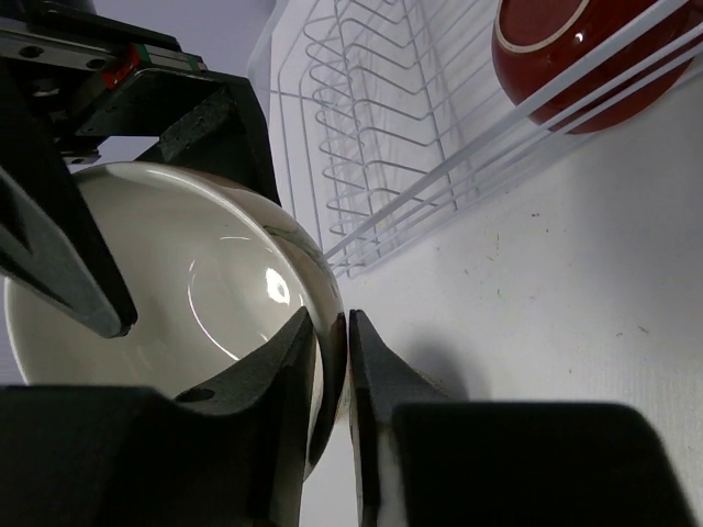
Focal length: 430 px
| which farther pixel (642,432) or pixel (453,257) | pixel (453,257) |
| depth at pixel (231,257) | 17.8 cm |
| pixel (134,355) distance from viewpoint | 17.3 cm |
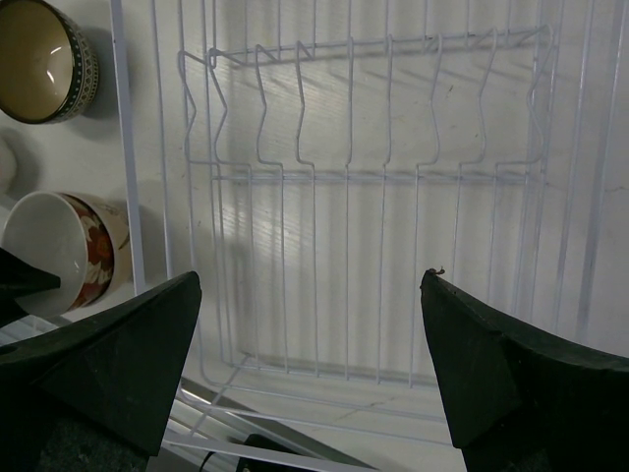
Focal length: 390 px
| which farther pixel (33,177) or pixel (295,258) | pixel (33,177) |
| depth at pixel (329,222) | 36.6 cm |
| pixel (233,253) distance from viewpoint | 39.8 cm |
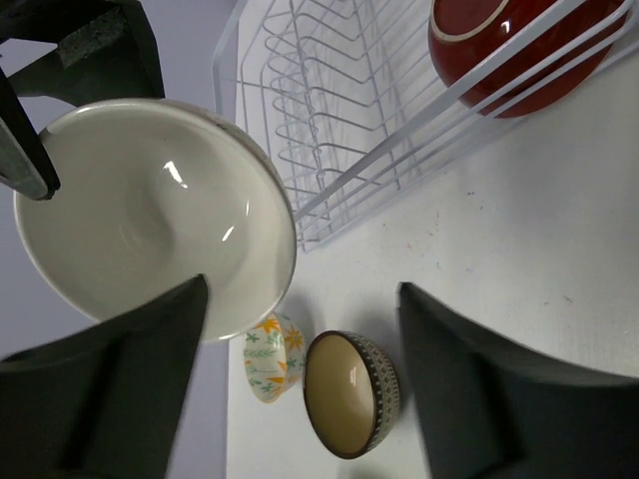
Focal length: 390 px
| which farther pixel (89,43) or pixel (524,372) | pixel (89,43) |
| depth at pixel (245,269) | 19.3 cm |
| pixel (391,435) distance from viewpoint | 37.8 cm |
